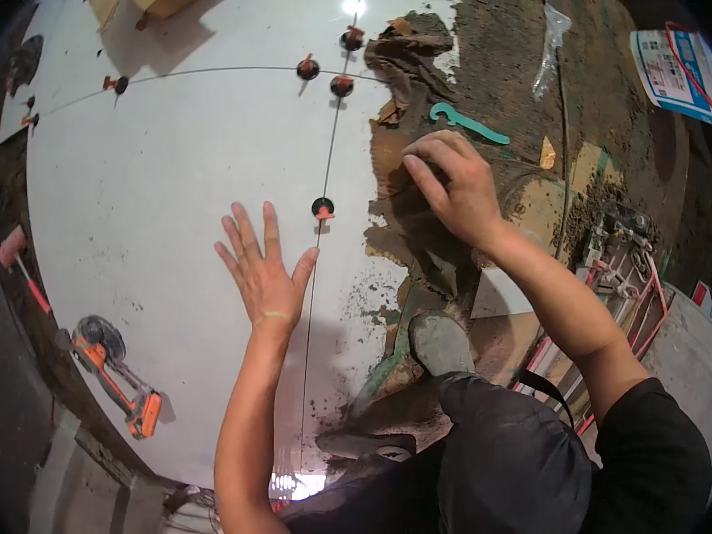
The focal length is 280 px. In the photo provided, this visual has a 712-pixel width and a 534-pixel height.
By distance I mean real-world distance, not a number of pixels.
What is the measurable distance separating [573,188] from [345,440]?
0.853m

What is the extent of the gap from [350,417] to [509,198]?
622 mm

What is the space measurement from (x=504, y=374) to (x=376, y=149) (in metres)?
0.667

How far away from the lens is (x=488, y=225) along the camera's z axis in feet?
0.967

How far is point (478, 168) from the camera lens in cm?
27.0

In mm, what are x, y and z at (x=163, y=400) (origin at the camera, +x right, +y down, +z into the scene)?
(-551, 377, 576)

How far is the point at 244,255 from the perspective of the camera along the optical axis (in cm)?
39.6

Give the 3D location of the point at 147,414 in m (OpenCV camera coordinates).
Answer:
(-0.508, 0.354, 0.452)

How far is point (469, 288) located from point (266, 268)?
1.185 ft

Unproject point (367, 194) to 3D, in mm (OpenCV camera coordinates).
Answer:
(18, -110, 407)

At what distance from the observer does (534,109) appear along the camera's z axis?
0.367 meters

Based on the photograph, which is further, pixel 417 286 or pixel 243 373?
pixel 417 286

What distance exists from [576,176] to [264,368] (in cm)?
68.8

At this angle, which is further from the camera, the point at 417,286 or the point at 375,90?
the point at 417,286

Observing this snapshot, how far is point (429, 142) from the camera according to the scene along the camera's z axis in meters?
0.291

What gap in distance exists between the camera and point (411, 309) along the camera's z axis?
499 millimetres

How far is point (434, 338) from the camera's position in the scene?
47.7cm

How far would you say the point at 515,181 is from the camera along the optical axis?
41.0 centimetres

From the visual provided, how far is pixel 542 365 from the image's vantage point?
2.010 feet

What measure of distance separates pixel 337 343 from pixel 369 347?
2.50 inches
